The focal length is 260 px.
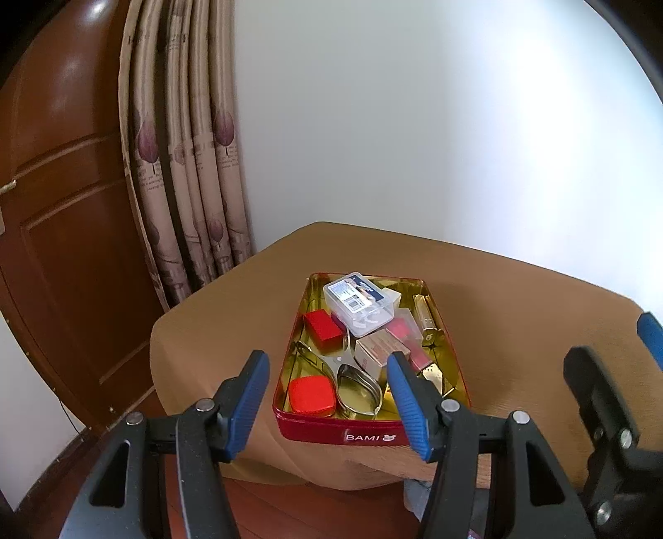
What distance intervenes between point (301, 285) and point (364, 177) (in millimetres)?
430

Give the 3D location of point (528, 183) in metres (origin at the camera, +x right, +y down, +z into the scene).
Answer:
(0.507, -0.266, 0.456)

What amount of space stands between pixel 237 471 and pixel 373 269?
633 millimetres

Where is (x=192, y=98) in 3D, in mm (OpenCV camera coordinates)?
(-478, -665, 609)

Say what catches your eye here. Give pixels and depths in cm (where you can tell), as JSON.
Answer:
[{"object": "red block", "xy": [324, 328], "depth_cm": 34.6}, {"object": "red rounded box", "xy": [312, 395], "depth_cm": 25.2}, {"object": "cardboard box", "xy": [375, 350], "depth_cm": 26.9}, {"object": "metal leaf-shaped dish", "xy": [359, 390], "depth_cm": 26.5}, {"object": "clear plastic box", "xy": [356, 299]}, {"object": "patterned curtain", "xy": [187, 166], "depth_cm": 70.8}]

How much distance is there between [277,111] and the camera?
715mm

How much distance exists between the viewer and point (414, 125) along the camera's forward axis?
1.835 ft

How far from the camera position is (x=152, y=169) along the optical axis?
0.595 metres

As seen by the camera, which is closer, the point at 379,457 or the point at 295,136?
the point at 379,457

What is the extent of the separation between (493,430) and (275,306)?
15.26 inches

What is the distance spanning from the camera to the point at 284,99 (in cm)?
67.9

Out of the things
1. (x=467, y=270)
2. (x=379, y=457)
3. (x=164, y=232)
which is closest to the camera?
(x=379, y=457)

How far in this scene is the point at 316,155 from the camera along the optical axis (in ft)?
2.442

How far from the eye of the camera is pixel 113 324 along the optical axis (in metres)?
0.722

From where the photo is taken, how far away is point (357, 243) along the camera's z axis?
667 mm

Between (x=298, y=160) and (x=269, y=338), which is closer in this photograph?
(x=269, y=338)

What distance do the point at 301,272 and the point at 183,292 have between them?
57.2cm

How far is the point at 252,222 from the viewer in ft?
3.388
